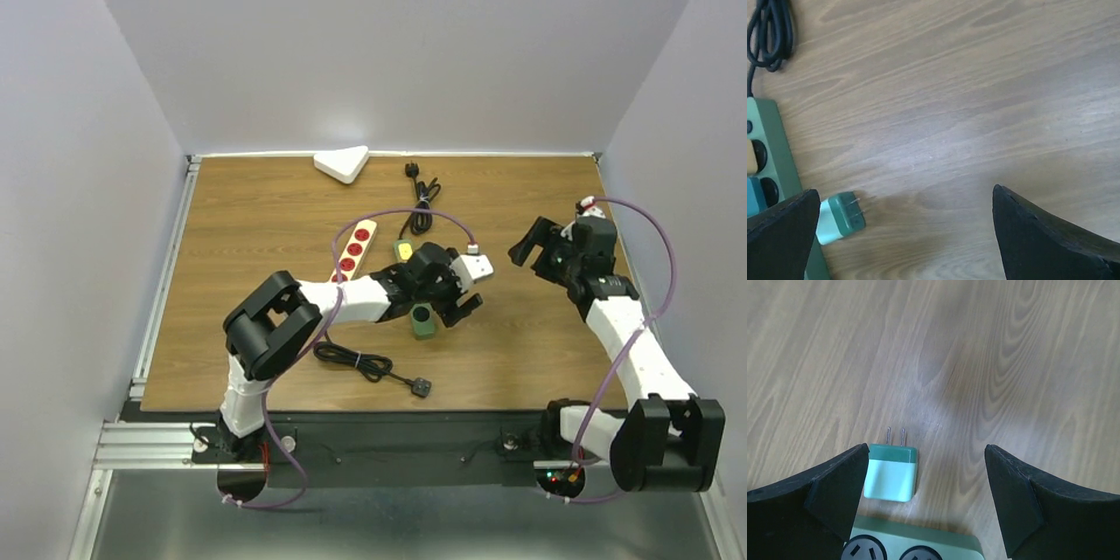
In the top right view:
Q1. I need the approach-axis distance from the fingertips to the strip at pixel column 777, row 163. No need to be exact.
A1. 5 inches.

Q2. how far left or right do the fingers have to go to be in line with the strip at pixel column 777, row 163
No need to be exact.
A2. 6 inches to the left.

